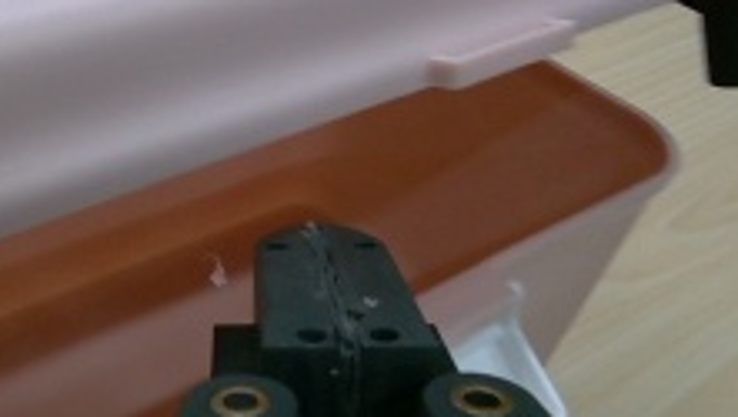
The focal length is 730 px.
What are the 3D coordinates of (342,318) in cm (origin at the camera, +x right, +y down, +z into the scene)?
(-0.3, 1.3, 8.6)

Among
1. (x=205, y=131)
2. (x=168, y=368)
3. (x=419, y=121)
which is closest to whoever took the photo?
(x=205, y=131)

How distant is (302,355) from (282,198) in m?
0.270

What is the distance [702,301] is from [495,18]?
29.6 cm

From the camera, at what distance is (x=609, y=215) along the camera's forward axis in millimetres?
198

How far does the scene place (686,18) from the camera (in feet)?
2.090

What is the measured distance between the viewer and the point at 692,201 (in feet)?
1.430

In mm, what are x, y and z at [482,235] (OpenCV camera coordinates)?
(41, 10, 283)

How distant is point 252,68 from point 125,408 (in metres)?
0.197

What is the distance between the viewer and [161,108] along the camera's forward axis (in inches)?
4.02

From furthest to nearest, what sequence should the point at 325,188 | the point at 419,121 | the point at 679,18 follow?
the point at 679,18, the point at 325,188, the point at 419,121

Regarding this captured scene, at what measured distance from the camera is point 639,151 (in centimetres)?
23.1

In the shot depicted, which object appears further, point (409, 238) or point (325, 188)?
point (325, 188)

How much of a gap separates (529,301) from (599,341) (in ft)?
0.510

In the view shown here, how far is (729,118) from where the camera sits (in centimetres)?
51.9

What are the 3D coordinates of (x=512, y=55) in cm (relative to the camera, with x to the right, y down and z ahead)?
(2.2, -2.4, 11.9)

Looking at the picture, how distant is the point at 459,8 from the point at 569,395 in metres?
0.235

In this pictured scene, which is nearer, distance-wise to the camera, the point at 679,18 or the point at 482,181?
the point at 482,181

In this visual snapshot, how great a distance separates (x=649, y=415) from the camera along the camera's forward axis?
0.313m

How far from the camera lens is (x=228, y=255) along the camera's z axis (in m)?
0.323

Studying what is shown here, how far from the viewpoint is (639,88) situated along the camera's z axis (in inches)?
20.80

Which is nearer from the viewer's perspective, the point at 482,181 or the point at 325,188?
the point at 482,181
